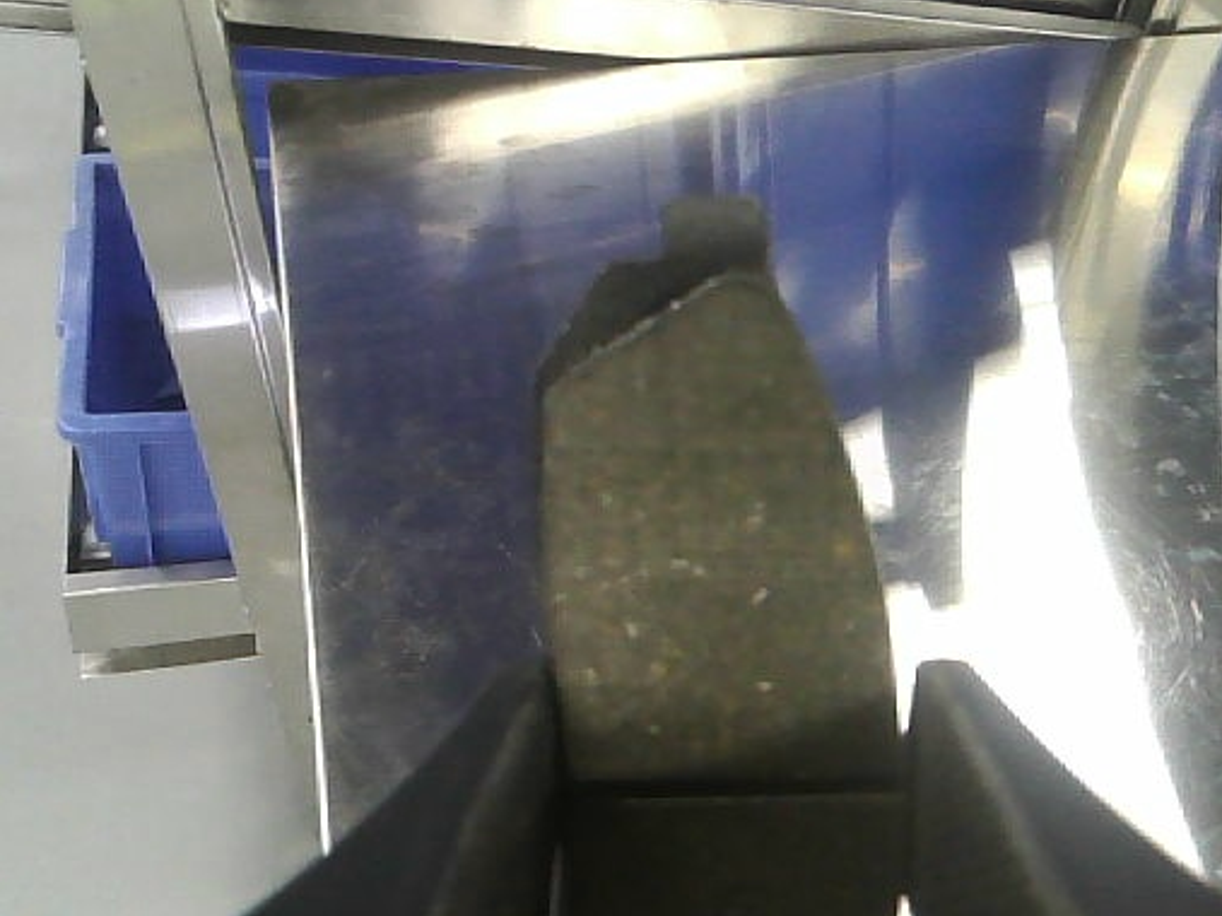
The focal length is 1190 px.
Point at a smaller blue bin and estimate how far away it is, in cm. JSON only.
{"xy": [126, 423], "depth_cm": 87.9}
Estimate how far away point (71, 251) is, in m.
0.998
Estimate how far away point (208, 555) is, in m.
1.044
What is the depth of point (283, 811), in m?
1.115
